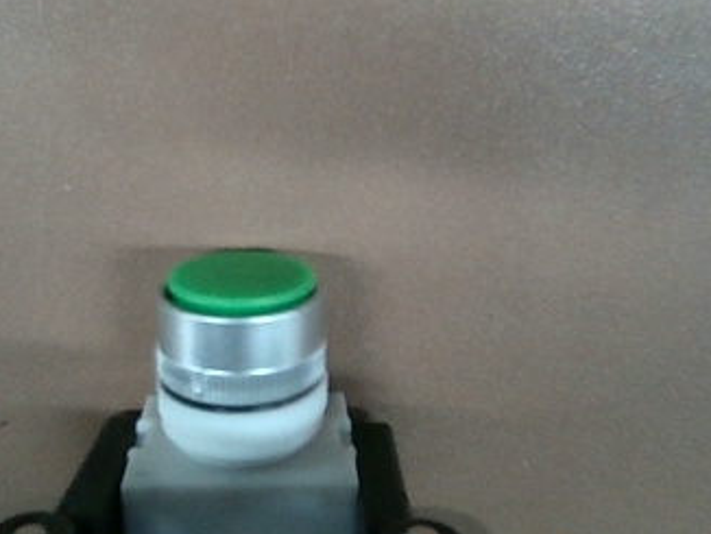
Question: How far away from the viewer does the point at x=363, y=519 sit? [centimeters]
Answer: about 13.4 centimeters

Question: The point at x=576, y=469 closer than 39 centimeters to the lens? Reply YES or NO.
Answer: YES

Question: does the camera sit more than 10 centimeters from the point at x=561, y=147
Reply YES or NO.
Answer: YES

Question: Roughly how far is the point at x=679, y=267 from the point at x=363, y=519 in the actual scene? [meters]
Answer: about 0.072 meters

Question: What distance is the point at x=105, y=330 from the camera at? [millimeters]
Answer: about 149 millimeters

